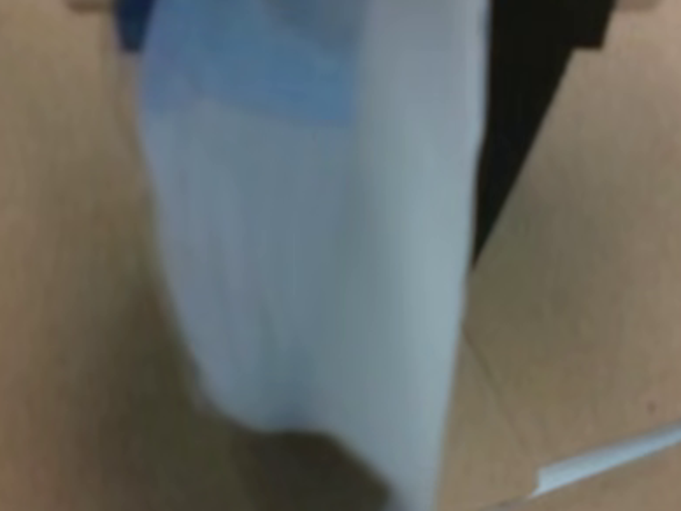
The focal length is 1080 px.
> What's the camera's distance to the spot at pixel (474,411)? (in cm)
11.5
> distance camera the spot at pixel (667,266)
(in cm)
13.3
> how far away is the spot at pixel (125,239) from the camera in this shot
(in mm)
116
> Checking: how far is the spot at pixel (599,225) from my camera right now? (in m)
0.134
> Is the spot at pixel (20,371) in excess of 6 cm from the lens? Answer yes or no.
yes
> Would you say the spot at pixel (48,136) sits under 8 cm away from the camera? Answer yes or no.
no
